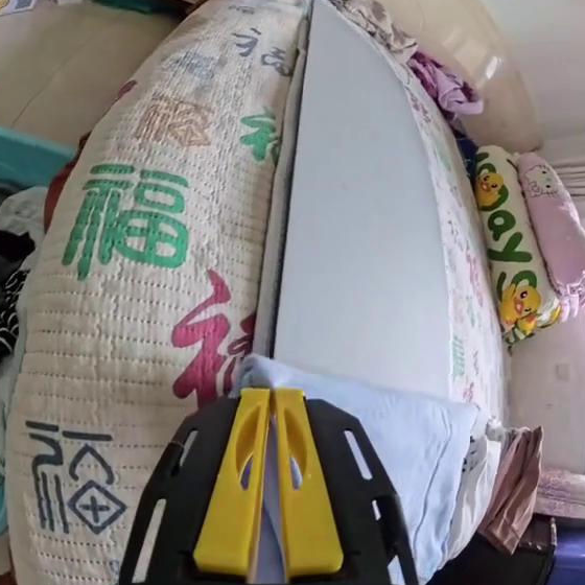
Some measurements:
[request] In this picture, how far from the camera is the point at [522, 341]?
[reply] Depth: 145.7 cm.
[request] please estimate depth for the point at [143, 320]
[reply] Its depth is about 17.3 cm.
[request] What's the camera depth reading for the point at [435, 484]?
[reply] It's roughly 32.3 cm from the lens.
